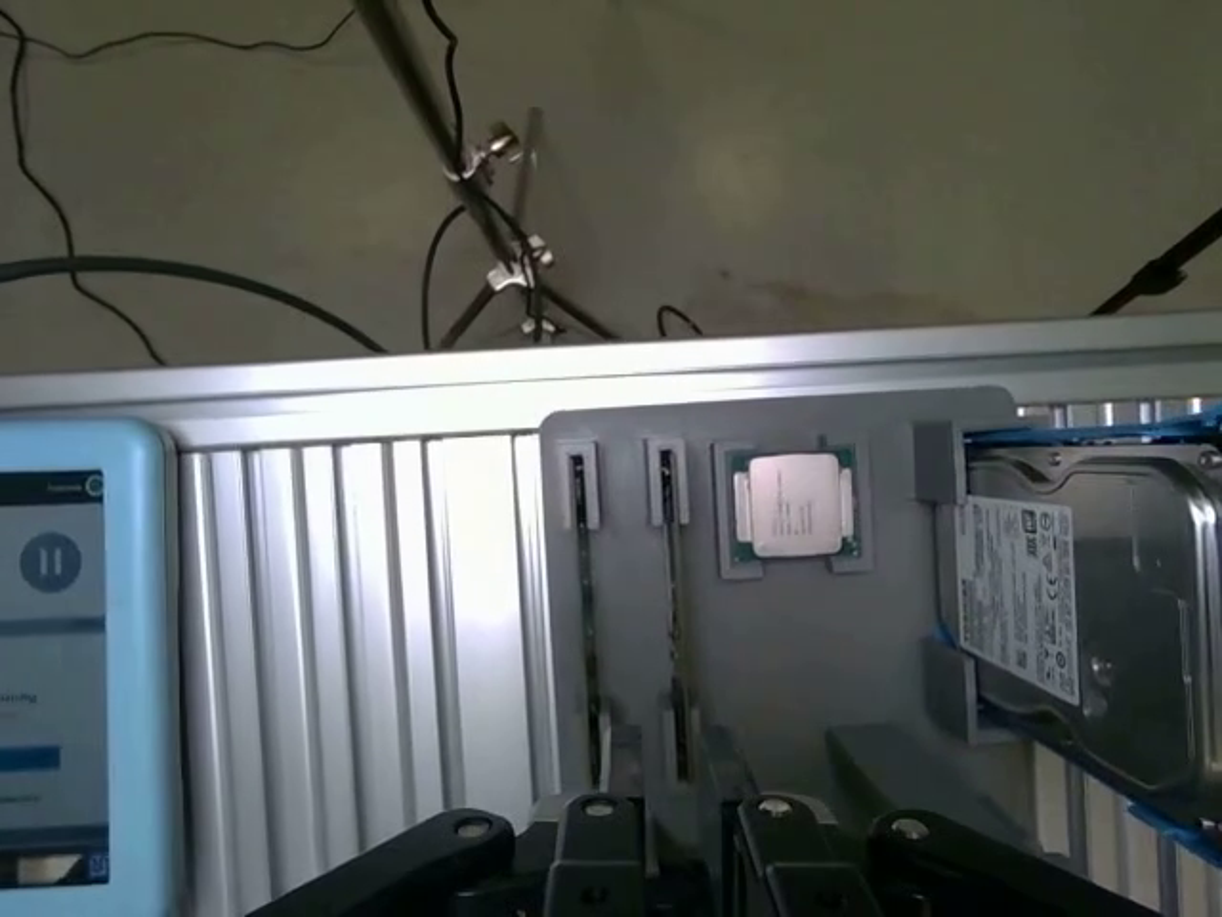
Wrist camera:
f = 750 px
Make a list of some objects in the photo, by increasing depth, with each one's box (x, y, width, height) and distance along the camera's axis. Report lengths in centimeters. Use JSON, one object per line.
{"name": "silver hard drive", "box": [943, 445, 279, 378], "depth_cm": 22.0}
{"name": "light blue touchscreen device", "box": [0, 420, 181, 497], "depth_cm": 29.5}
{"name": "black tripod", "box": [353, 0, 268, 350], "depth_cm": 76.4}

